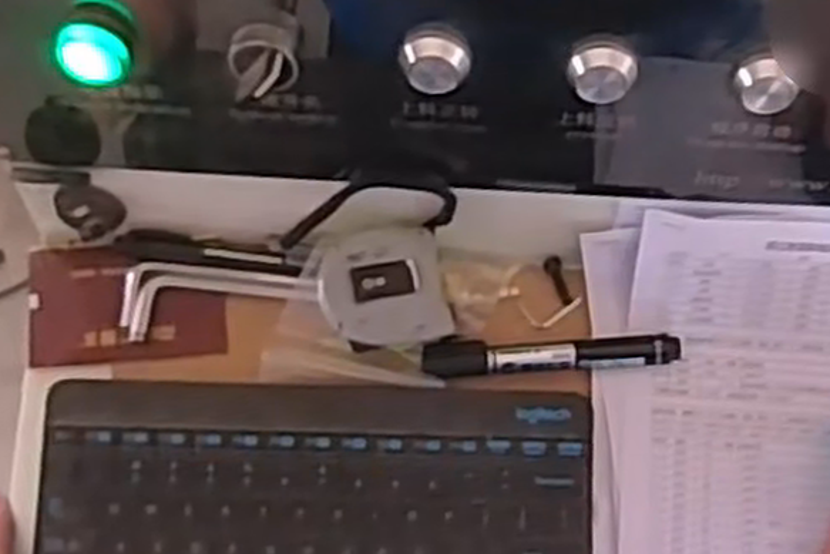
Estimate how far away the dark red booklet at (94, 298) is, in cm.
58.6
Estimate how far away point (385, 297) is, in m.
0.550
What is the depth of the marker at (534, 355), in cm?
58.0
